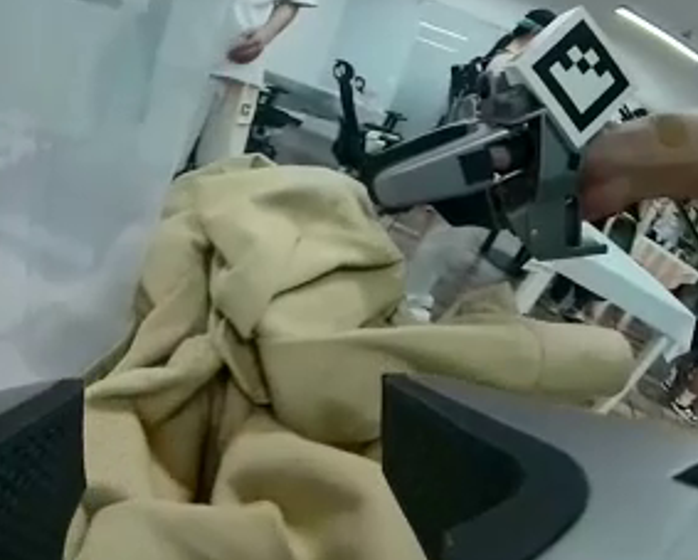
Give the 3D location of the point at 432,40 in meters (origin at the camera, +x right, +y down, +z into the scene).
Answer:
(1.208, -2.902, 4.192)

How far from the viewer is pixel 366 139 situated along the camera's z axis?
9.596 feet

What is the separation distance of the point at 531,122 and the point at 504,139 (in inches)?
0.85

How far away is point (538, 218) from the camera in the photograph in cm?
26.5

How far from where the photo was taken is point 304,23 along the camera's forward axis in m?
3.606

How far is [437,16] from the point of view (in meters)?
4.107

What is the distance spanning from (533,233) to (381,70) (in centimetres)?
488.2

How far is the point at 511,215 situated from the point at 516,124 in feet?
0.216

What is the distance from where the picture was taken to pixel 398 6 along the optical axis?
4118 millimetres

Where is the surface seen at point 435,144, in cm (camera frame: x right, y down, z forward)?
(7.5, -10.9, 30.5)

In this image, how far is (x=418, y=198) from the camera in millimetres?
263

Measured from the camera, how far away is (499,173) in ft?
0.844

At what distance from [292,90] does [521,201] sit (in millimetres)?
3334

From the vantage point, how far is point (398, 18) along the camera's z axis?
417.4 centimetres
